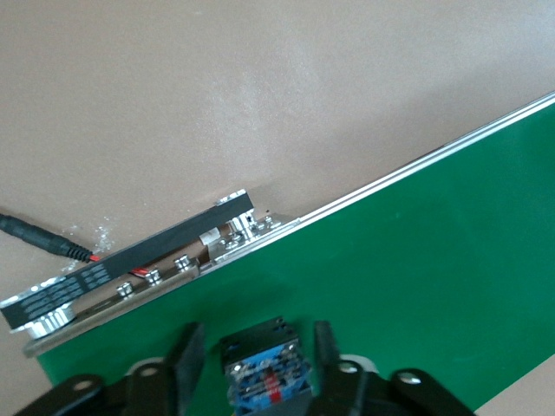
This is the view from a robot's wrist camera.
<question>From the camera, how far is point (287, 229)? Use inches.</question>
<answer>6.7 inches</answer>
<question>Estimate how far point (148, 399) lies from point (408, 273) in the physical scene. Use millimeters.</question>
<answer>142 millimeters</answer>
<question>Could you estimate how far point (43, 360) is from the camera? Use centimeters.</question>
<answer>14.4 centimeters</answer>
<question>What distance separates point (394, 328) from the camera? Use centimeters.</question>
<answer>18.3 centimeters</answer>
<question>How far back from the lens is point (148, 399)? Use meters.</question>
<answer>0.093 meters</answer>
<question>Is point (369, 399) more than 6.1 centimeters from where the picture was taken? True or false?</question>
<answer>True</answer>
